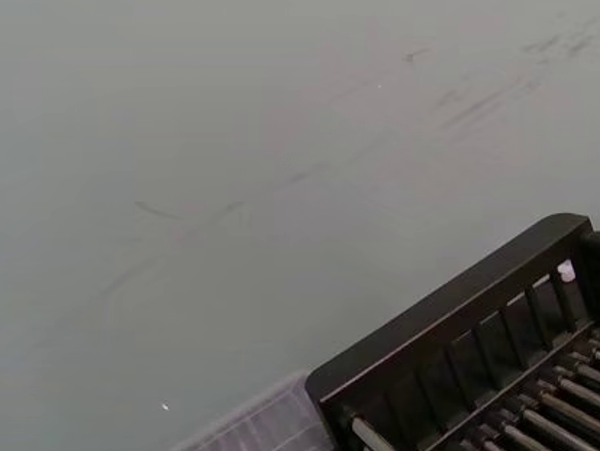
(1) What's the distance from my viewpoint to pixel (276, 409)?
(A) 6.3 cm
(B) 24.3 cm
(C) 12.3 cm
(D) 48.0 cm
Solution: D
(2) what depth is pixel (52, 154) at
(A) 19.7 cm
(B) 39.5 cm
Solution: B
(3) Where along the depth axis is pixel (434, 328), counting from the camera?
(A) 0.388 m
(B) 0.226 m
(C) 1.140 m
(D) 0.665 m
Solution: A
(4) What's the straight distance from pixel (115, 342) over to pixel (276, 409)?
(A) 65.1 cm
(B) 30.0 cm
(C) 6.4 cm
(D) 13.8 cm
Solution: D
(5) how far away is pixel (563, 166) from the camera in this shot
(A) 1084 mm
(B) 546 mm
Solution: B
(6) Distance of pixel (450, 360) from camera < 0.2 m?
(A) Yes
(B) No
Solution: B
